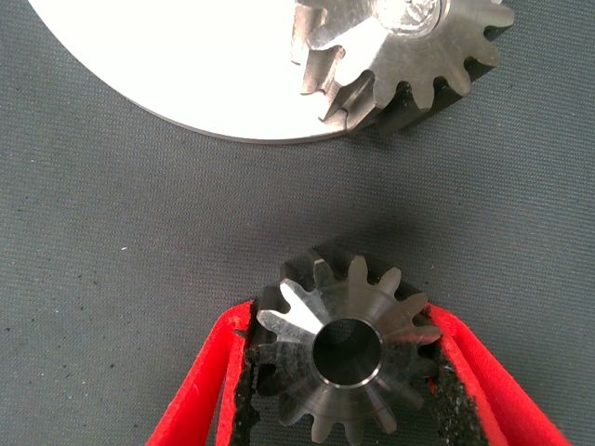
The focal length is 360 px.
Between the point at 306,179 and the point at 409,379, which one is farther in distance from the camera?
the point at 306,179

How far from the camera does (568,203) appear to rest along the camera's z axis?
0.363ft

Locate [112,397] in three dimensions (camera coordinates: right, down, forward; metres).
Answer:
(-0.053, 0.047, 0.100)

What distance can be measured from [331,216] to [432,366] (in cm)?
4.6

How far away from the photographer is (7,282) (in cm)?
9.6

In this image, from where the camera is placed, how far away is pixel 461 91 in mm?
69

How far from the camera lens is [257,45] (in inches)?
3.59

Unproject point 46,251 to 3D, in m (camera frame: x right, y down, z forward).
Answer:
(-0.069, 0.006, 0.096)

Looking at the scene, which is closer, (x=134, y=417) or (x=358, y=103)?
(x=358, y=103)

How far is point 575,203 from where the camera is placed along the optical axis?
11.1cm

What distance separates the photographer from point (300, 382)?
7.6cm

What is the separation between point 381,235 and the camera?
4.14 inches

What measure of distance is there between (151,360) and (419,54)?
0.10 meters

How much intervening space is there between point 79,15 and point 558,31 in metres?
0.13

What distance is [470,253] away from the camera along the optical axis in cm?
10.8

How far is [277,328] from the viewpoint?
76 millimetres

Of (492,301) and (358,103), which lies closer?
(358,103)

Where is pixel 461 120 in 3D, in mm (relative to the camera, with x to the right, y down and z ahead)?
(46, -32, 106)

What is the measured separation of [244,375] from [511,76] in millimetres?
110

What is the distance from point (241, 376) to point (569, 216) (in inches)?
4.24
